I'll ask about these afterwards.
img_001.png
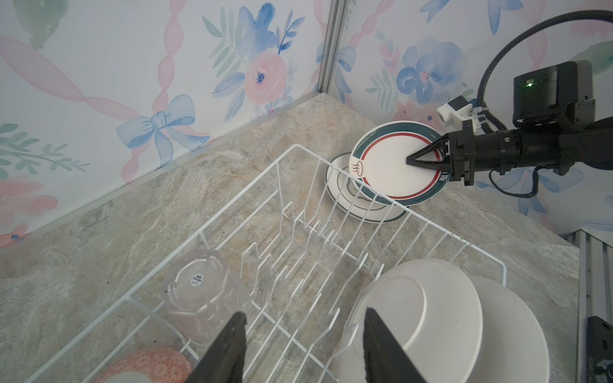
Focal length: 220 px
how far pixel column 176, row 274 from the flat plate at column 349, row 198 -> About 12.8 inches apart.
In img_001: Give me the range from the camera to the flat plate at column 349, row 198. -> Approximately 18.0 inches.
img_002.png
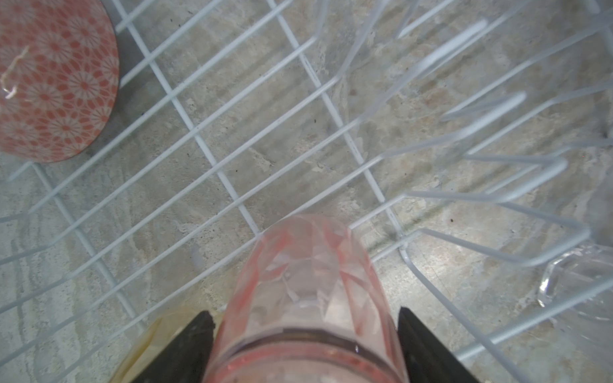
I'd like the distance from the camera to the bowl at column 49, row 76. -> 4.4 inches or so.
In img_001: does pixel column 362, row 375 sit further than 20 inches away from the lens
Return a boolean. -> false
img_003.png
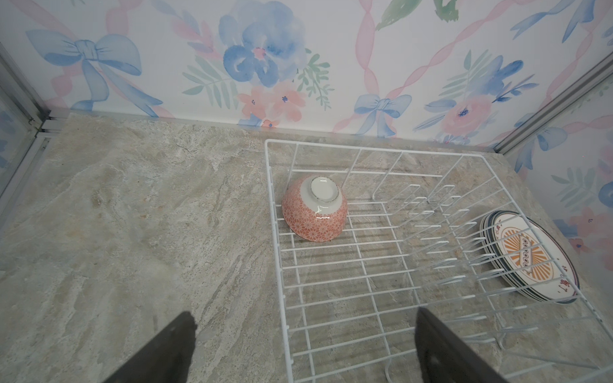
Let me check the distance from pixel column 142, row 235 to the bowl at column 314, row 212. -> Straight line: 10.0 inches.
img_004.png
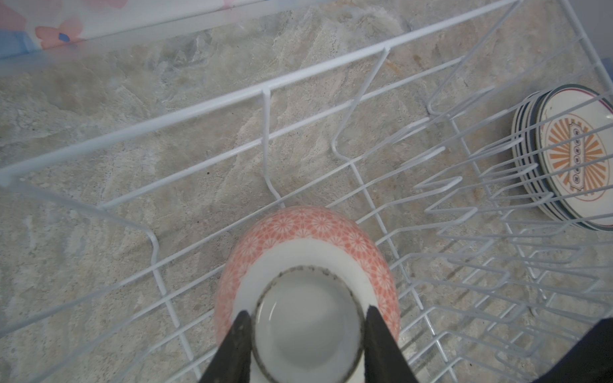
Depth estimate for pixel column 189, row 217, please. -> It's about 7.9 inches away.
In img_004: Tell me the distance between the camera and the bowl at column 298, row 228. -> 4.6 inches, roughly.
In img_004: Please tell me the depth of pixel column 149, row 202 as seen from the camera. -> That's 7.7 inches.
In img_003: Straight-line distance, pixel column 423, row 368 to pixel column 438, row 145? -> That's roughly 27.6 inches.
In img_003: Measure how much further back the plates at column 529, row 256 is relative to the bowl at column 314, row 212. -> Roughly 5.4 inches farther from the camera.
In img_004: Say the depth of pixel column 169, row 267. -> It's about 7.5 inches away.
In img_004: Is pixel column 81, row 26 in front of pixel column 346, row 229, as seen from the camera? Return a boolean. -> false
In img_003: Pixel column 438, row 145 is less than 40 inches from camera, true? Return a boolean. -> true
